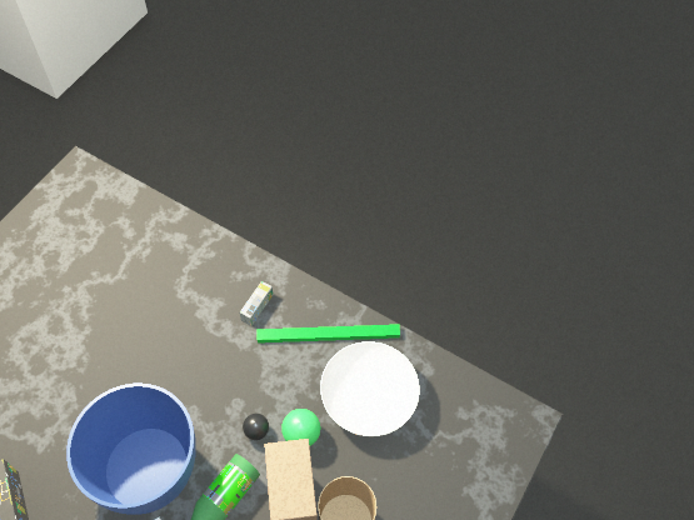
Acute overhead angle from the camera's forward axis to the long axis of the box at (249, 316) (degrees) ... 27
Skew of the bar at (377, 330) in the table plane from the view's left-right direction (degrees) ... 3
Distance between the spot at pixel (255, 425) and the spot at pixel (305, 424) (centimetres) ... 7.7
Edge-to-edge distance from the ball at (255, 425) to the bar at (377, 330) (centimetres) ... 12.6
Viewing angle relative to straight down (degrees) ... 30
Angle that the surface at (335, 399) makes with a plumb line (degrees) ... 53
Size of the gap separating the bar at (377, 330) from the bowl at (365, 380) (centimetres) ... 3.0
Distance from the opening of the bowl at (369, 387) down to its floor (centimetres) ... 3.8
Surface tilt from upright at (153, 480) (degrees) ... 90
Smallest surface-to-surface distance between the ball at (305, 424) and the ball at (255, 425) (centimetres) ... 2.1
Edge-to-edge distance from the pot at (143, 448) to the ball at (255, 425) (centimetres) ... 7.8
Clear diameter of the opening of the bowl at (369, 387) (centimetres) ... 14.8
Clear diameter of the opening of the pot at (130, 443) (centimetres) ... 16.2
